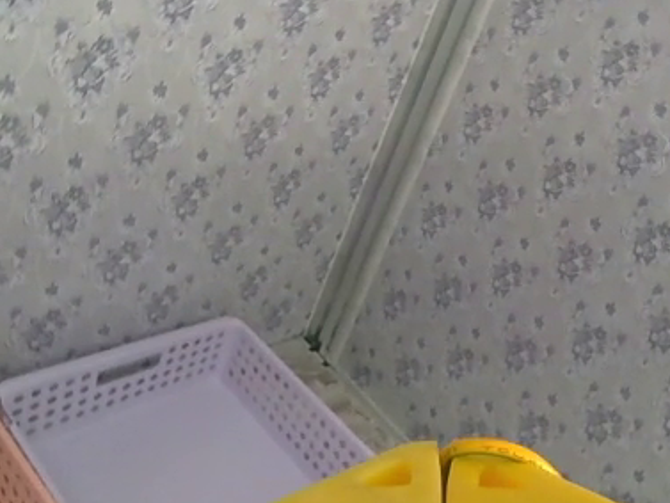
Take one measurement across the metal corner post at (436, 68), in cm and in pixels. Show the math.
Actual span ≈ 5.3 cm
Opposite edges: (414, 60), (459, 77)
Span in pixels = √((459 − 414)² + (77 − 60)²) = 48 px
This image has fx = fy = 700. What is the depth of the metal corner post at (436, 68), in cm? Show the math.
Depth = focal length × actual span ÷ span in pixels = 700 × 5.3 ÷ 48 = 77.3 cm
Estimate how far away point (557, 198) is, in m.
0.73
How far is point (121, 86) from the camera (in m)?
0.54
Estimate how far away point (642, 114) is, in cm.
66.0
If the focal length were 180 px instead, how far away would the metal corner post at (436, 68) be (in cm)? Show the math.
Depth = focal length × actual span ÷ span in pixels = 180 × 5.3 ÷ 48 = 19.9 cm
